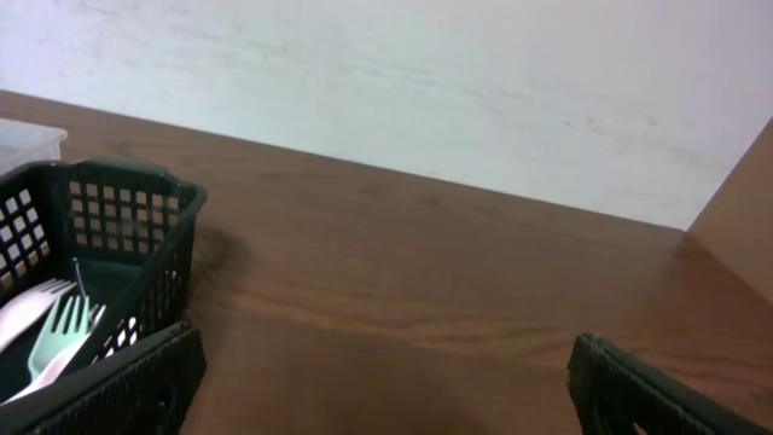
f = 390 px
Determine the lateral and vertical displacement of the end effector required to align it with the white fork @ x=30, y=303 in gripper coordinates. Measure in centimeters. left: 24.4 centimeters / down: 9.5 centimeters
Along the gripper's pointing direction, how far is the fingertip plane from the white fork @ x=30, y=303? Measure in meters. 0.145 meters
